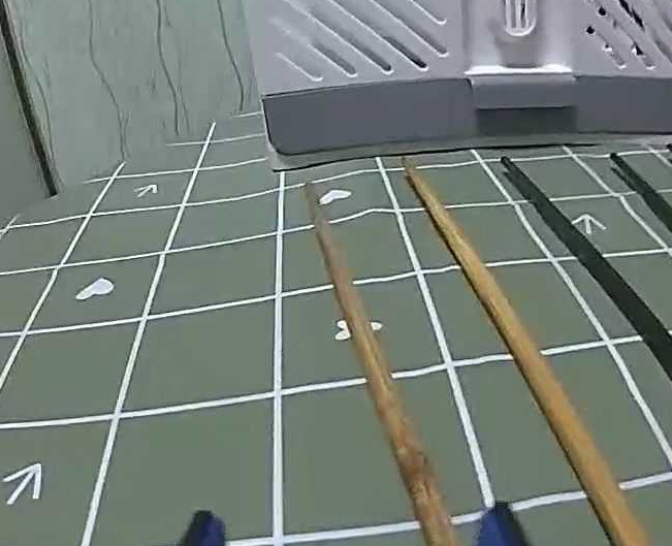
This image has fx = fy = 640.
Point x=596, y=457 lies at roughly 13.7 centimeters from the camera.
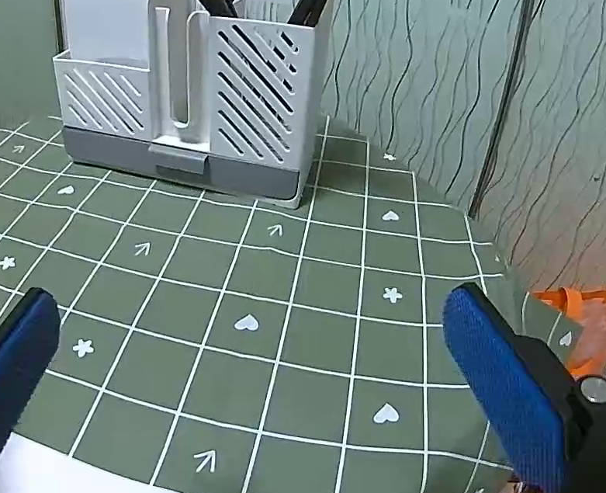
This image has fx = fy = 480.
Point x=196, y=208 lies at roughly 40.1 centimeters from the camera.
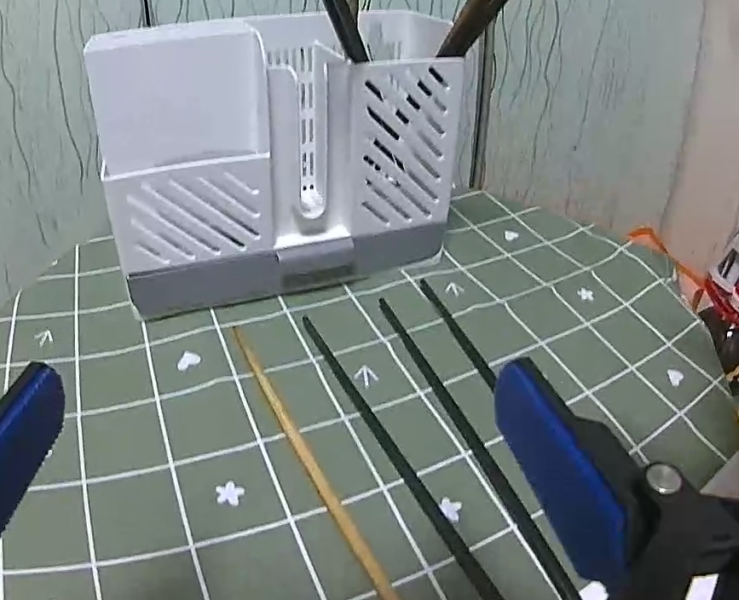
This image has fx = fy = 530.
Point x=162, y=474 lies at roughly 24.7 centimeters from the camera.
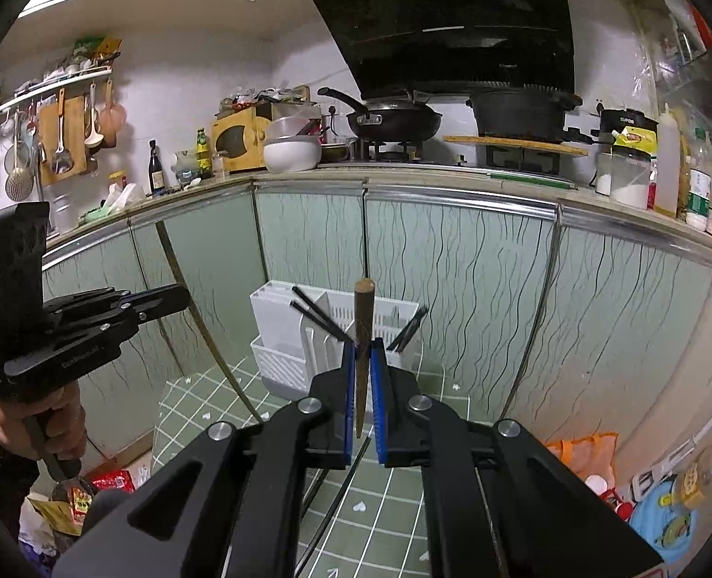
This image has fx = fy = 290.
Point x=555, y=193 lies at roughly 42.2 centimeters from the camera.
